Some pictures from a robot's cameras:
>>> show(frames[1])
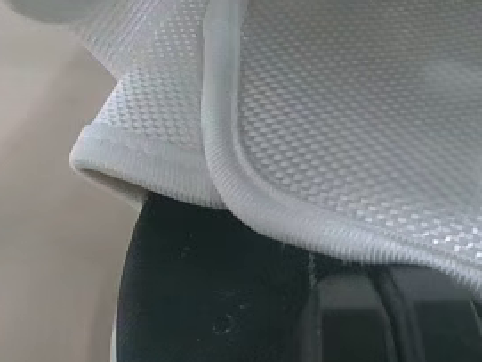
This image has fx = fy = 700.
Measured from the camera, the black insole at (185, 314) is 10.4 cm away.
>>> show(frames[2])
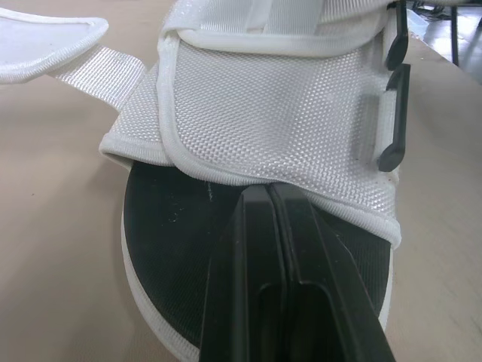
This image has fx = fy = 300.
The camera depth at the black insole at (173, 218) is 10.0 cm.
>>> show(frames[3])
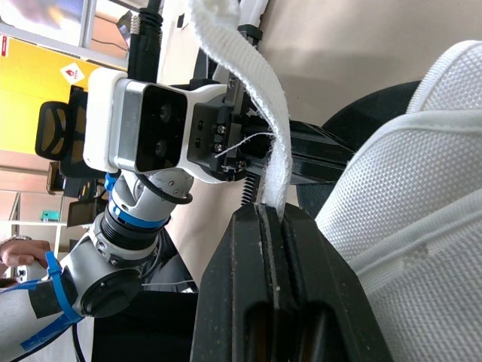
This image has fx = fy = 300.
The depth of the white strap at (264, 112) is 7.6 cm.
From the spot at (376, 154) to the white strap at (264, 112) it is 4.3 cm.
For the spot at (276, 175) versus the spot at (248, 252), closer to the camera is the spot at (248, 252).
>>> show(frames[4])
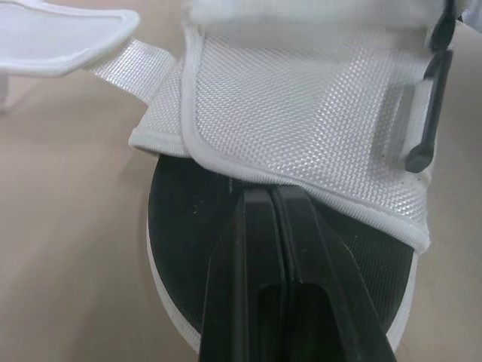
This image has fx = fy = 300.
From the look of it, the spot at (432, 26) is 11.5 cm from the camera.
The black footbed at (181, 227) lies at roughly 10.1 cm from the camera.
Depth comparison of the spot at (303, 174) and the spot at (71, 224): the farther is the spot at (71, 224).
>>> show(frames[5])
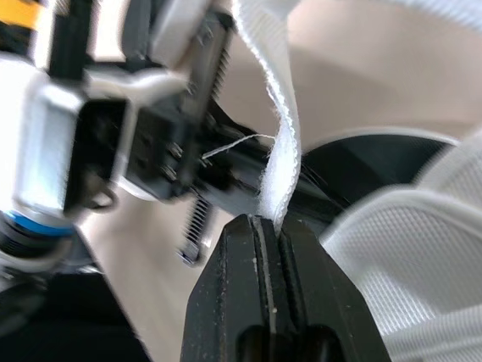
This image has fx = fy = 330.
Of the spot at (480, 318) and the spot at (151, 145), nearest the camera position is the spot at (480, 318).
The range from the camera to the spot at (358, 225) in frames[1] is 9.4 cm.
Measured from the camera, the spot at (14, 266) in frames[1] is 14.4 cm away.
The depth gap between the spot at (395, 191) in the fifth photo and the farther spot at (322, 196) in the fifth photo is 2.1 cm.
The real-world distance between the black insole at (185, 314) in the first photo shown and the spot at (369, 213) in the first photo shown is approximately 3.1 cm.
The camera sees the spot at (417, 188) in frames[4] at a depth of 9.5 cm.
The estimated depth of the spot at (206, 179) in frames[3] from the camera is 18.9 cm.
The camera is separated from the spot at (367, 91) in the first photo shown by 11.0 cm.
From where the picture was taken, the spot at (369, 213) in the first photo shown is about 9.6 cm away.
